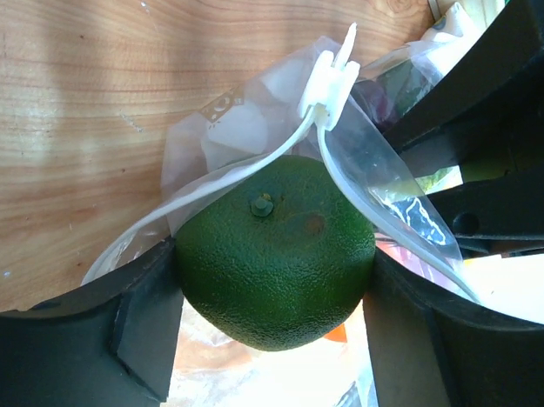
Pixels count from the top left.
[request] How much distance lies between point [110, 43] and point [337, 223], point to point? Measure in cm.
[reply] About 9.7 centimeters, straight-line.
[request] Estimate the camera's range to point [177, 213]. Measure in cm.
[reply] Its depth is about 12.0 centimeters.
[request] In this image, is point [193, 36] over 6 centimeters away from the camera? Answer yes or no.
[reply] Yes
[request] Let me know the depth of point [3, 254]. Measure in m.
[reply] It's about 0.104 meters away.
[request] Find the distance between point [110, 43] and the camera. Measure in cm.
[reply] Estimated at 11.4 centimeters.
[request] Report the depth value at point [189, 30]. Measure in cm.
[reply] Somewhere near 13.4 centimeters.
